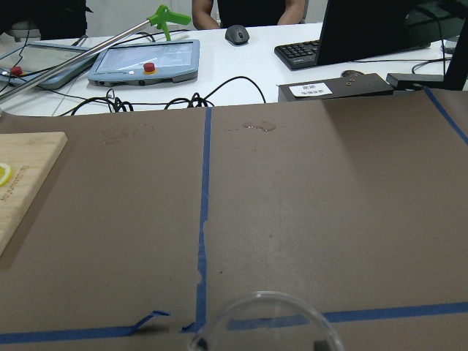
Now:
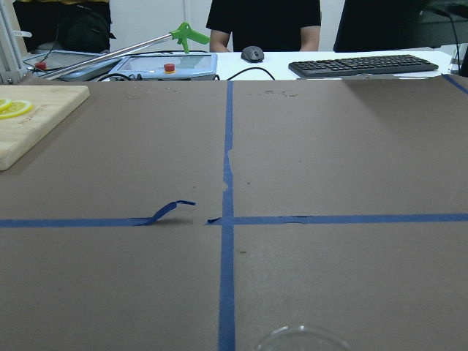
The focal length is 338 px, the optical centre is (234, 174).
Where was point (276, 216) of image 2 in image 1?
[244, 317]
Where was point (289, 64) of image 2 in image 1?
[275, 48]
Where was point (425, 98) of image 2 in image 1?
[402, 128]
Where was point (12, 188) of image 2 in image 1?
[4, 288]
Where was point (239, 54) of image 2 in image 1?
[223, 33]
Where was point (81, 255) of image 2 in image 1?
out of view
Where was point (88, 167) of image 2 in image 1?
[71, 255]
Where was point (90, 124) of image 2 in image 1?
[70, 188]
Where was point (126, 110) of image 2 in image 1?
[105, 163]
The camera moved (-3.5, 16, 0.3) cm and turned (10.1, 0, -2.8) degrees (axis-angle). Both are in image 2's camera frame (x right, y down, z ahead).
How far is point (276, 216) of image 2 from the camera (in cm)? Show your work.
In image 1: (244, 317)
Lens distortion: small
With the camera's turn undone = (244, 317) rotated by (-10.1, 0, 2.8) degrees = (236, 394)
Shift in y = 394 − 216 = 178 px
Pixels from centre = 394 − 174 = 220 px
Depth = (focal length × move down − pixels from centre × move ahead) ÷ shift = (338 × 16 − 220 × 0.3) ÷ 178 = (5408 − 66) ÷ 178 = 5342 ÷ 178 = 30.0 cm
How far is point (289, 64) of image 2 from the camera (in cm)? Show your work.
In image 1: (275, 48)
Lens distortion: small
With the camera's turn undone = (275, 48) rotated by (-10.1, 0, 2.8) degrees = (277, 114)
Shift in y = 114 − 64 = 50 px
Pixels from centre = 114 − 174 = -60 px
Depth = (focal length × move down − pixels from centre × move ahead) ÷ shift = (338 × 16 − (-60) × 0.3) ÷ 50 = (5408 − (-18)) ÷ 50 = 5426 ÷ 50 = 108.5 cm
